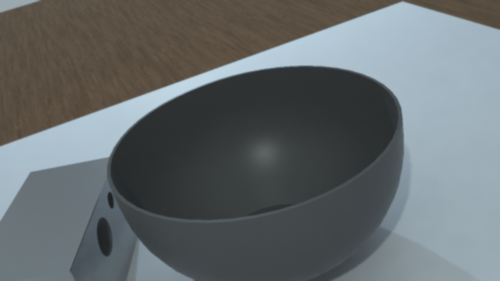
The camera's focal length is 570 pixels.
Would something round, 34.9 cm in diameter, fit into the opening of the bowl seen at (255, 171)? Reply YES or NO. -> NO.
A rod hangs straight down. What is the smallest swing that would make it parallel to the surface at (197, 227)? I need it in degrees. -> Roughly 1°.
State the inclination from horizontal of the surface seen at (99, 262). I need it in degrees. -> Roughly 90°.
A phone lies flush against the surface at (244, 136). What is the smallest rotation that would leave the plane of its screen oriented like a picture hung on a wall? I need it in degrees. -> Roughly 23°.
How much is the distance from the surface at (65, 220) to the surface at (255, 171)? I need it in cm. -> Roughly 15.9 cm.
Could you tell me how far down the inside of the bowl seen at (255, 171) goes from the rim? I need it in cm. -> Roughly 9.6 cm.
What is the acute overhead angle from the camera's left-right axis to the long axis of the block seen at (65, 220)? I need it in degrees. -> Roughly 90°.
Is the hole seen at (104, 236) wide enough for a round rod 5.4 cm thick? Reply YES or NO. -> NO.
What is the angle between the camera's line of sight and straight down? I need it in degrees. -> Roughly 61°.
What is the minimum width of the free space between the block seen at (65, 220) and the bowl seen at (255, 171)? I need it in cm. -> Roughly 2.0 cm.
